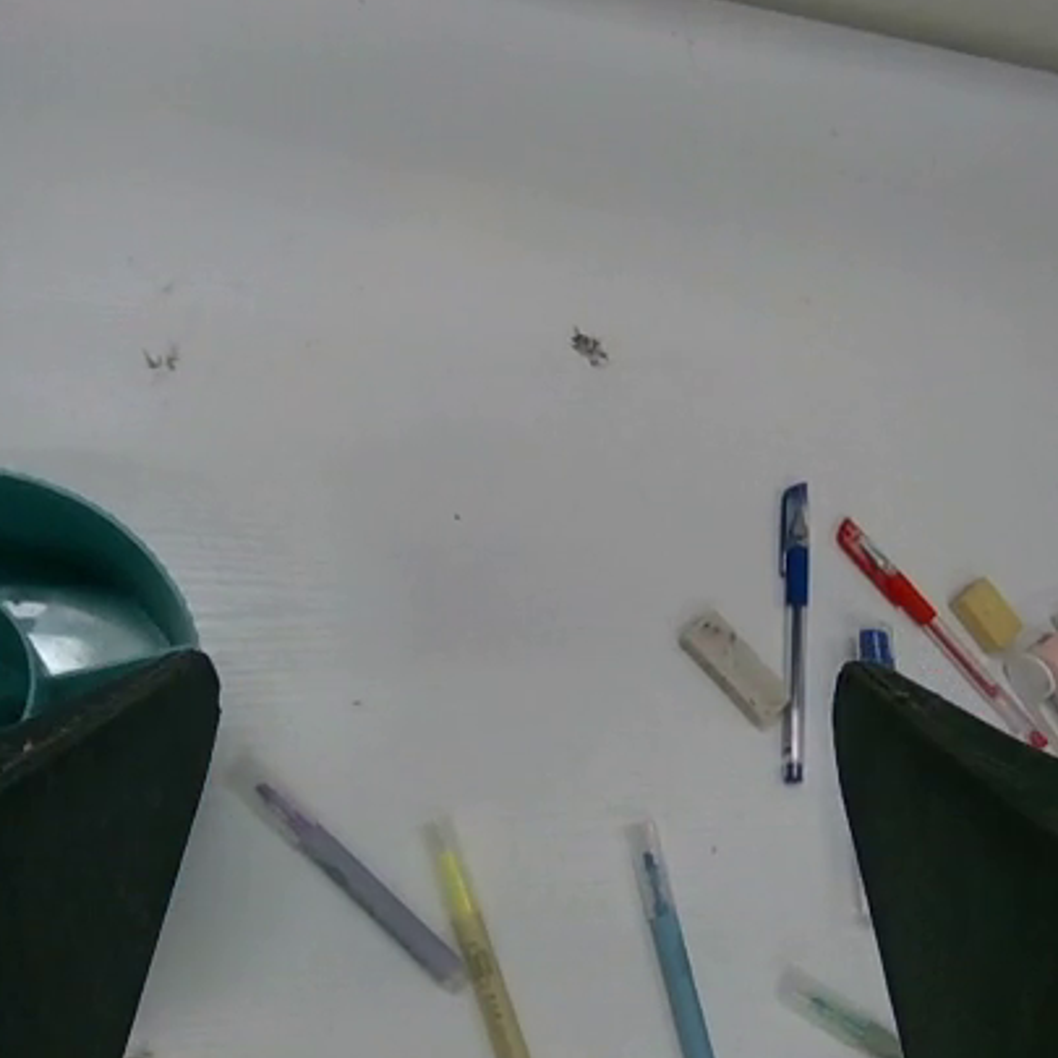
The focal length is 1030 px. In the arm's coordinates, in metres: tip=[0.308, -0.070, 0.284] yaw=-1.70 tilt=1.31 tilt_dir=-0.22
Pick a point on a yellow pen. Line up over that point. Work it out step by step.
Yellow pen: at (492, 1017)
Going straight down, the gripper lands at: (315, 873)
Gap right in the picture ≈ 0.070 m
Gap up in the picture ≈ -0.050 m
Picture right, in the arm's axes = (cos(yaw), sin(yaw)) = (cos(-1.70), sin(-1.70)) = (-0.129, -0.992)
Picture up, in the arm's axes = (-sin(yaw), cos(yaw)) = (0.992, -0.129)
Move = gap right * picture right + gap up * picture up = 0.070 * (-0.129, -0.992) + (-0.050) * (0.992, -0.129) = (-0.059, -0.063) m
Goal = tip + move = (0.308, -0.070) + (-0.059, -0.063) = (0.249, -0.133) m
Distance to move = sqrt((-0.059)^2 + (-0.063)^2) = 0.086 m
Lined up to begin with (within 0.02 m)? 0.086 >= 0.02, so no
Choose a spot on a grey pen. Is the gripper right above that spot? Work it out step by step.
Grey pen: at (353, 886)
Going straight down, the gripper lands at: (315, 873)
Gap right in the picture ≈ 0.014 m
Gap up in the picture ≈ -0.005 m
Picture right, in the arm's axes = (cos(yaw), sin(yaw)) = (cos(-1.70), sin(-1.70)) = (-0.129, -0.992)
Picture up, in the arm's axes = (-sin(yaw), cos(yaw)) = (0.992, -0.129)
Move = gap right * picture right + gap up * picture up = 0.014 * (-0.129, -0.992) + (-0.005) * (0.992, -0.129) = (-0.007, -0.013) m
Goal = tip + move = (0.308, -0.070) + (-0.007, -0.013) = (0.301, -0.083) m
Distance to move = sqrt((-0.007)^2 + (-0.013)^2) = 0.015 m
Lined up (within 0.02 m)? 0.015 < 0.02, so yes
